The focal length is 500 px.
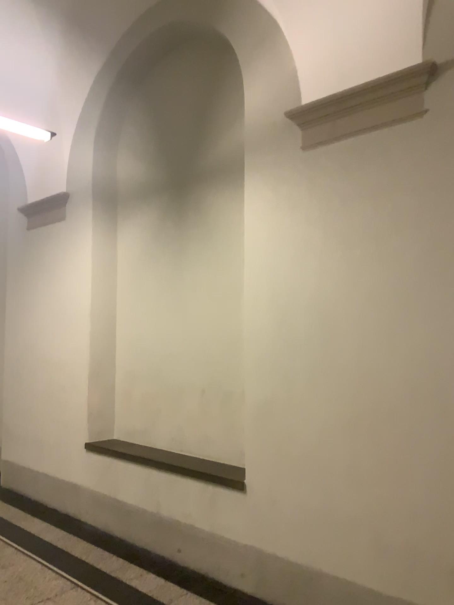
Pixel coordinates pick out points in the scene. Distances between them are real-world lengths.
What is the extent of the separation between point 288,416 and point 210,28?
9.67ft

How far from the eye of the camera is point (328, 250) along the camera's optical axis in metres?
2.97

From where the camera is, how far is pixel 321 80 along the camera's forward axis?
3043mm

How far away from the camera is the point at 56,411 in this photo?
4.88 m

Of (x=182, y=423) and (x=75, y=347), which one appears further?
(x=75, y=347)

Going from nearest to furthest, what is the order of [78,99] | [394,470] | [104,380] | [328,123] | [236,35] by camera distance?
[394,470]
[328,123]
[236,35]
[104,380]
[78,99]

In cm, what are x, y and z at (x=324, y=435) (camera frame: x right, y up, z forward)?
(57, -81, 291)

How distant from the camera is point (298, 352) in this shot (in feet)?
10.1

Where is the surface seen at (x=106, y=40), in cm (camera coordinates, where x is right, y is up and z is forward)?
(-107, 229, 449)

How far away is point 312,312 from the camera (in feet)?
9.91

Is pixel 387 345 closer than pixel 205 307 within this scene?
Yes

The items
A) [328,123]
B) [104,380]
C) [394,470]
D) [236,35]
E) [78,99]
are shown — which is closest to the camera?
[394,470]

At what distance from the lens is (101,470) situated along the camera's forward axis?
14.2ft

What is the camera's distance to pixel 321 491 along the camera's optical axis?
2.90 meters

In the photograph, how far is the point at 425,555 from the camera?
2.47 meters

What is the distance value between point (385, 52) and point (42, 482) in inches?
183

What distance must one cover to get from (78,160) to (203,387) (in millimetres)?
2555

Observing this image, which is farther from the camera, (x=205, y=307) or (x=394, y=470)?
(x=205, y=307)

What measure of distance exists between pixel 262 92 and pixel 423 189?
1356 mm

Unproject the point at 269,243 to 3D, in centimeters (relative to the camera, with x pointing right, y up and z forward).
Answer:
(28, 34, 323)

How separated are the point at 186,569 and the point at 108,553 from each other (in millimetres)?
661

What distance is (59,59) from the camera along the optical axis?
15.2 ft

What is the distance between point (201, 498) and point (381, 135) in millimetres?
2659
